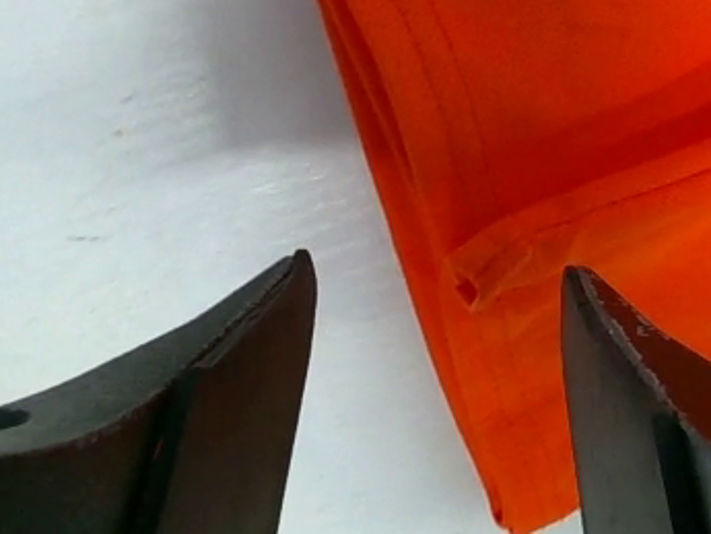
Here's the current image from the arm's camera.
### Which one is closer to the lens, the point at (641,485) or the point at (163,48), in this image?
point at (641,485)

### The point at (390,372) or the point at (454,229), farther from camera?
point at (390,372)

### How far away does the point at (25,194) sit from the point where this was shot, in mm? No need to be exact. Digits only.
192

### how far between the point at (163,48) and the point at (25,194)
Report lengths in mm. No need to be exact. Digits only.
48

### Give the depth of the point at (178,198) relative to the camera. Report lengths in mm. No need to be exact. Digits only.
194

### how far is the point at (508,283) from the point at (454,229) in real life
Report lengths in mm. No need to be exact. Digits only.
19

